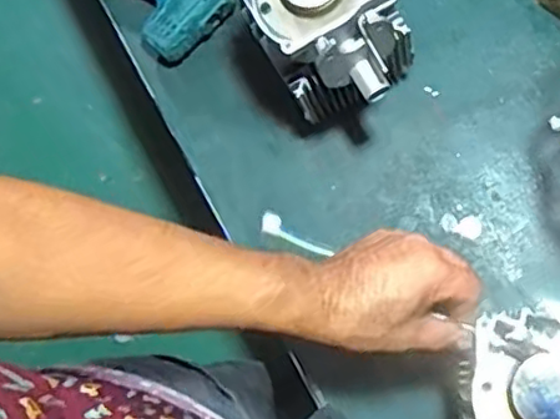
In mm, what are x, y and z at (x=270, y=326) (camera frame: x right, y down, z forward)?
(-4, 74, 478)

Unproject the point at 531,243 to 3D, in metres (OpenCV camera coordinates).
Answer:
(0.254, 0.035, 0.705)

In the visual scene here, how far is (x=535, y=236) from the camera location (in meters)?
0.707

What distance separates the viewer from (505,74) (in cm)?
73.5

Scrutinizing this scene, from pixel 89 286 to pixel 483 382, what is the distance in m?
0.287

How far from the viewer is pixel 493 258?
2.321 ft

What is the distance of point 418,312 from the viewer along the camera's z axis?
501mm

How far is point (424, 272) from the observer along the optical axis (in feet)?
1.589

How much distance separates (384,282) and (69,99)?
122.3 centimetres

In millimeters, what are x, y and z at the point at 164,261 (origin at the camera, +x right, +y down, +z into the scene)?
(-64, 29, 447)

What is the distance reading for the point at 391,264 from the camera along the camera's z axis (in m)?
0.499

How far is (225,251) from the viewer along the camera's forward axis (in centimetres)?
47.6

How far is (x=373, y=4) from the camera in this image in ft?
1.837

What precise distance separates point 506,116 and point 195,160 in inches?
13.16

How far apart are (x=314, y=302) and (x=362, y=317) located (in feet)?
0.114

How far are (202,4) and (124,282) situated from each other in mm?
422

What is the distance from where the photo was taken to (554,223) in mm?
706

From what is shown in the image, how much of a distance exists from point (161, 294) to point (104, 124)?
1.257 metres
